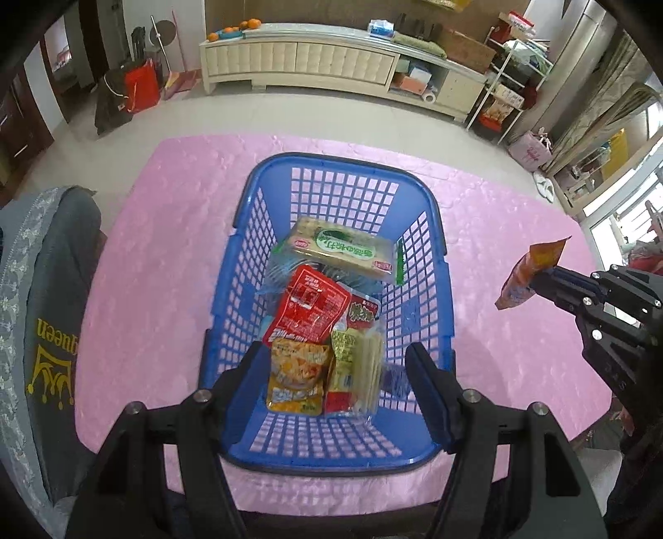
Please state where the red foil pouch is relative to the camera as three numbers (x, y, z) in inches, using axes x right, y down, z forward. (-1.0, 1.2, 9.5)
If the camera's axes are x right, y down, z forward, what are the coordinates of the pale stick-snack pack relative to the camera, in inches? (1.1, 3.3, 9.1)
